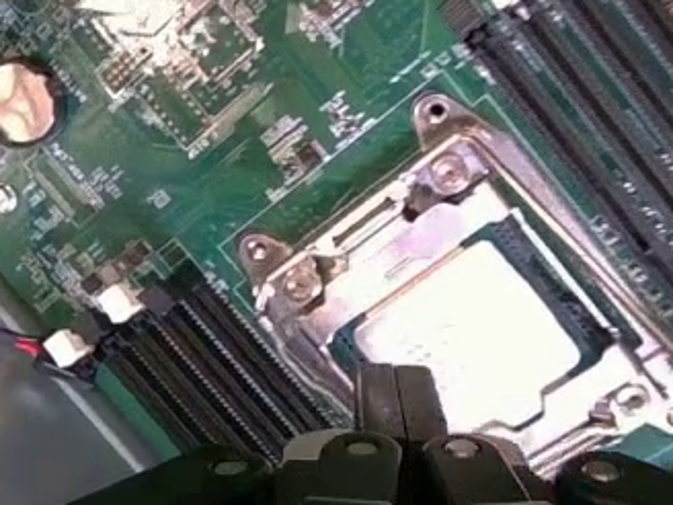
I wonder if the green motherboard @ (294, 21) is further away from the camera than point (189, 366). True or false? false
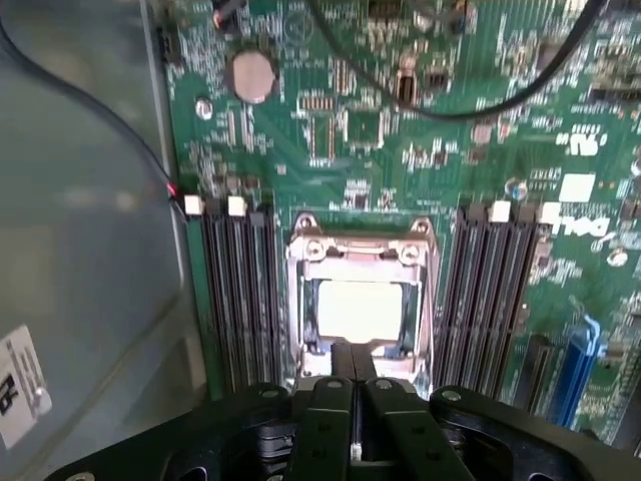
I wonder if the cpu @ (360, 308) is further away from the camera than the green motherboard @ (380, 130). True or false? true
